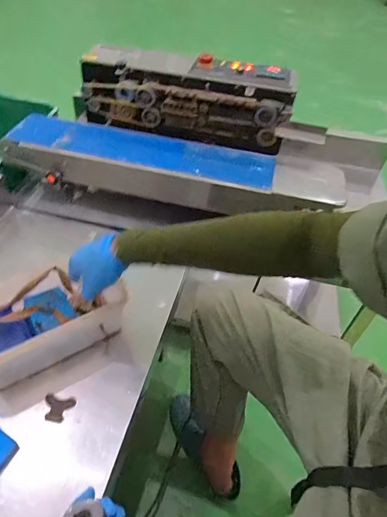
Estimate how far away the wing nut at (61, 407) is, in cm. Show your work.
Opposite edges: (44, 401), (76, 401)
Actual size ≈ 5.1 cm
Size in pixels = 76 - 44 = 32 px
Focal length ≈ 370 px
Distance from the camera = focal length * actual size / size in pixels = 370 * 5.1 / 32 = 59.0 cm
